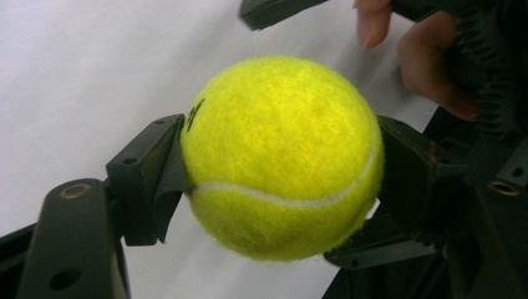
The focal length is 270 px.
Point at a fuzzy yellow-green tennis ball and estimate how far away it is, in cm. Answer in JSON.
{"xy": [280, 137], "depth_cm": 6.4}
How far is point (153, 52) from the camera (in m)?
0.16
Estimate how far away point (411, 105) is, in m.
0.20
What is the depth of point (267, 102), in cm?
6.8
